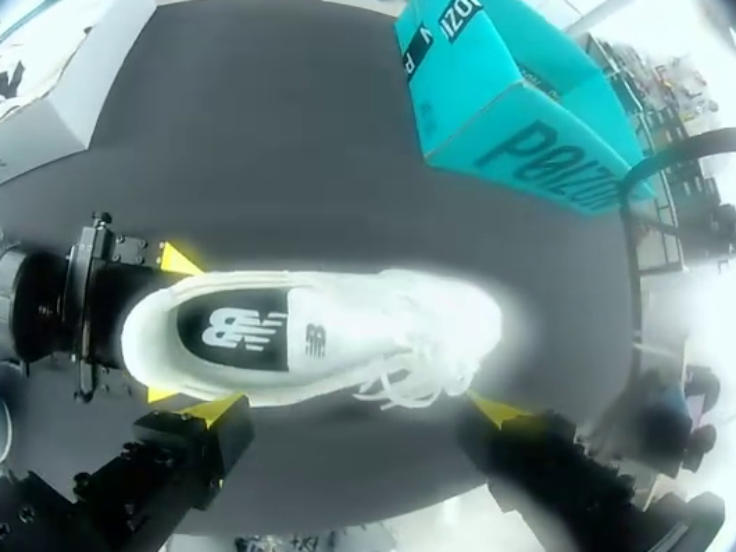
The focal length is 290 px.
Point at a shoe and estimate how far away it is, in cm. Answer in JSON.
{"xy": [277, 337], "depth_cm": 19.9}
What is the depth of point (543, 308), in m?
0.341
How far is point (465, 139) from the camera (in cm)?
24.1
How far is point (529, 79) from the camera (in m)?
0.388
